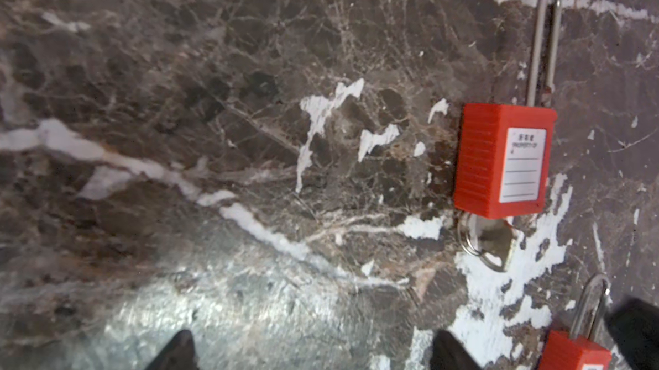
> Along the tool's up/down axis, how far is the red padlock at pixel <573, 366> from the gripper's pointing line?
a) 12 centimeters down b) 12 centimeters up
a)
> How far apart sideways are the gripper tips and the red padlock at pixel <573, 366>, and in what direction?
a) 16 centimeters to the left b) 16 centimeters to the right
b)
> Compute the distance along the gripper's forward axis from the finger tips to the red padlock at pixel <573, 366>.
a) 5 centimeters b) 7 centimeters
b)
